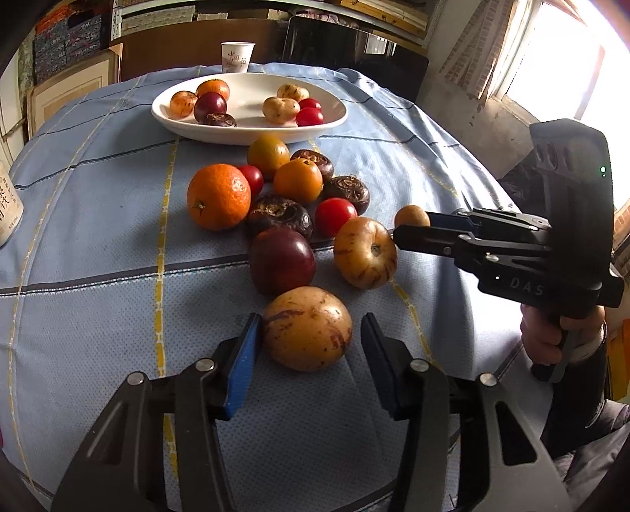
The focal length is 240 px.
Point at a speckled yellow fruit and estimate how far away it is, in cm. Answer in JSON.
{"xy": [306, 329], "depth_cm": 10.4}
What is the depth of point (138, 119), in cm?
23.9
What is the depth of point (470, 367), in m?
0.131
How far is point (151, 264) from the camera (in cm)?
13.8
